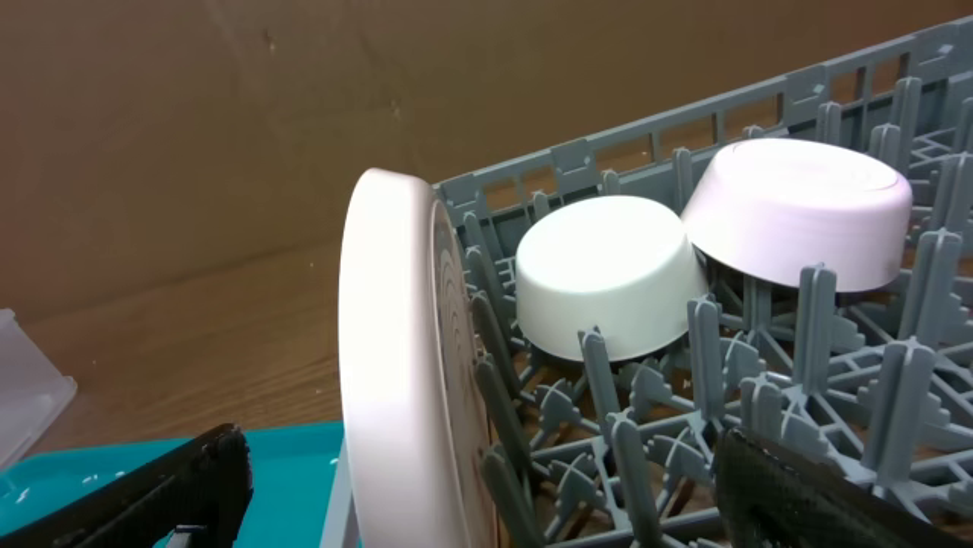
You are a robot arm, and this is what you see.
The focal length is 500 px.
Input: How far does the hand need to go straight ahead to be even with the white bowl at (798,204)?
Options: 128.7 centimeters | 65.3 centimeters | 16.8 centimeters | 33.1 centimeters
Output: 16.8 centimeters
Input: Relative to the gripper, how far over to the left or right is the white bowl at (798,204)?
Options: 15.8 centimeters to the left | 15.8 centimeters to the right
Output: 15.8 centimeters to the right
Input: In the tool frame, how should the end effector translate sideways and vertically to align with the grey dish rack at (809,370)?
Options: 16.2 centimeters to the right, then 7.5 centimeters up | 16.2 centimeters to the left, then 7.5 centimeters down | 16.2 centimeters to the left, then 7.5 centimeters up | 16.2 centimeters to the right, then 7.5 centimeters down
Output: 16.2 centimeters to the right, then 7.5 centimeters down
